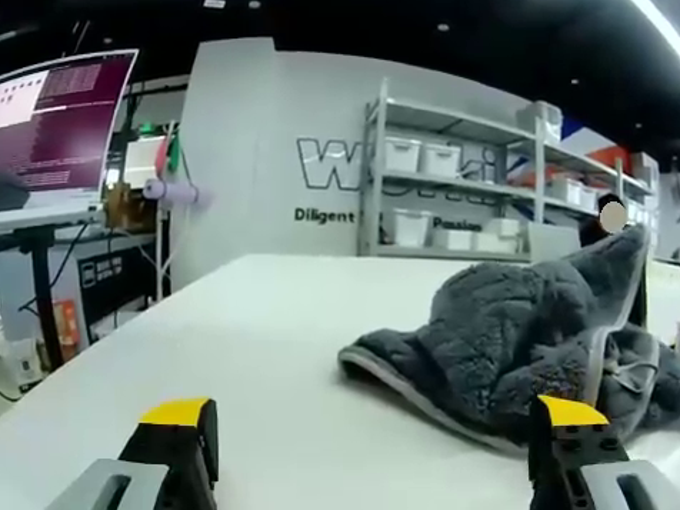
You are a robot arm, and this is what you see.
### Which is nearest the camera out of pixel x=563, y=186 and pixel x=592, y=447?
Should be pixel x=592, y=447.

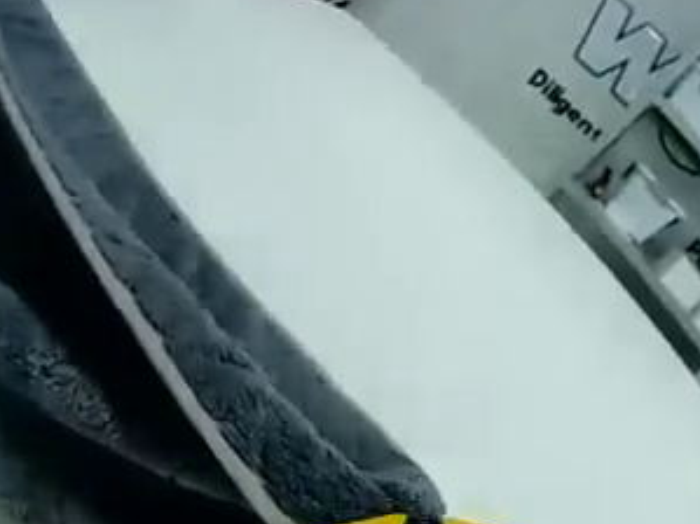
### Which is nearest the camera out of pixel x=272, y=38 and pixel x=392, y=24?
Should be pixel x=272, y=38.

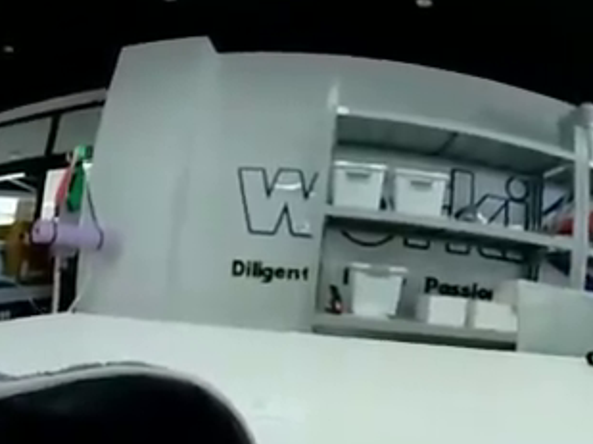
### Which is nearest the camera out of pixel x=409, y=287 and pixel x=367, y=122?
Should be pixel x=367, y=122.

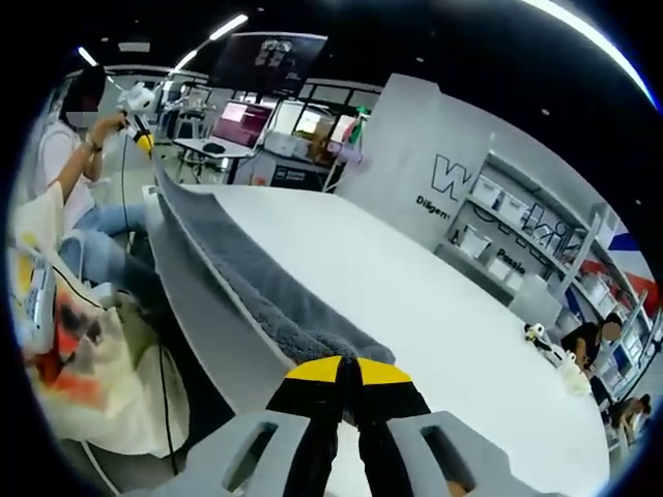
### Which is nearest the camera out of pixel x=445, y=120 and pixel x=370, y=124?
Should be pixel x=445, y=120.

